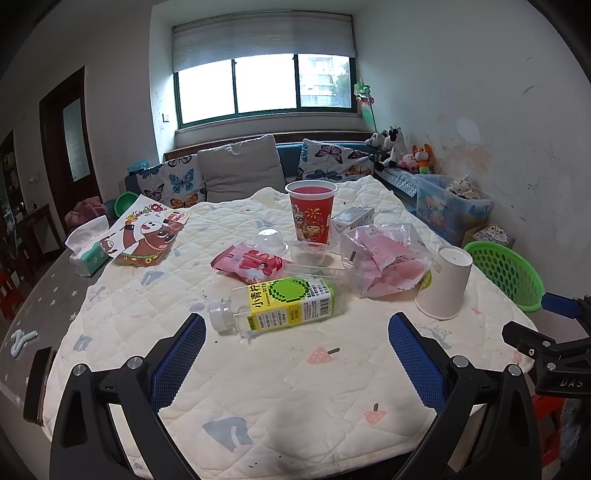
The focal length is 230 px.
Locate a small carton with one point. <353, 218>
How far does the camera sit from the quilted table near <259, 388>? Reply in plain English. That's 8.1 inches.
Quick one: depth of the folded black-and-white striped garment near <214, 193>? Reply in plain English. I don't see any folded black-and-white striped garment in this image.
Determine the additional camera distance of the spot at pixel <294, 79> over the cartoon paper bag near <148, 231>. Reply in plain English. Close to 60.1 inches.
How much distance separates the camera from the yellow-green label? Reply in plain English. The camera is 10.0 inches from the yellow-green label.
